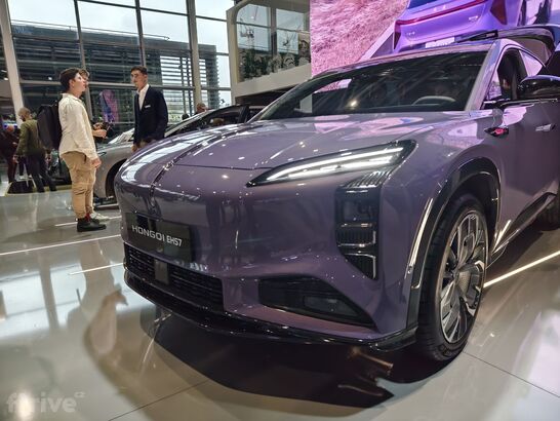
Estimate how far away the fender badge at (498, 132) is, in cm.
178.3
